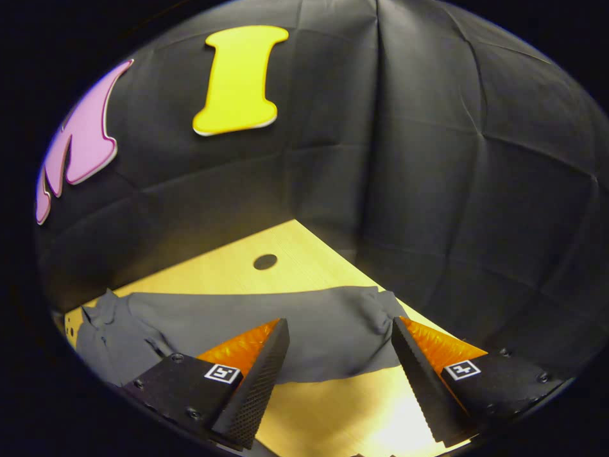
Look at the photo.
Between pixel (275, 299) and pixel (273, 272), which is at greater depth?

pixel (273, 272)

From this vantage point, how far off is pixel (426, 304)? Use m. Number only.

0.564

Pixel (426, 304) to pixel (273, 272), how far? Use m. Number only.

0.528

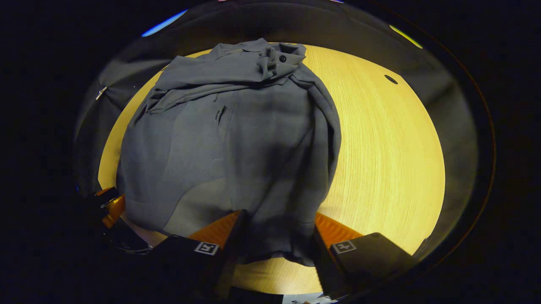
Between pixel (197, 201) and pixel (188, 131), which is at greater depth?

pixel (188, 131)

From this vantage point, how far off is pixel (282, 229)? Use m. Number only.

0.125

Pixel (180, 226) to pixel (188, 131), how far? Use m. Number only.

0.161

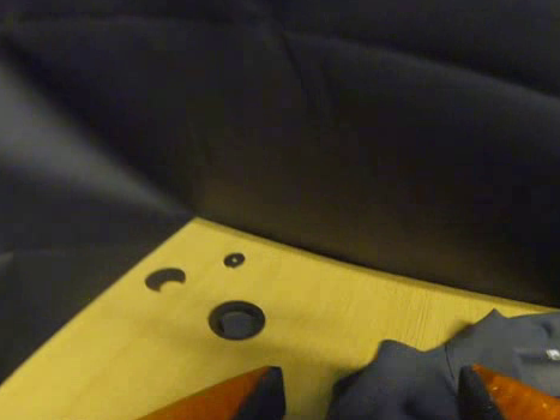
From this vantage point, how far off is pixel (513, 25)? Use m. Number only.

0.161

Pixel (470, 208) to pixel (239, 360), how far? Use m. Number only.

0.240

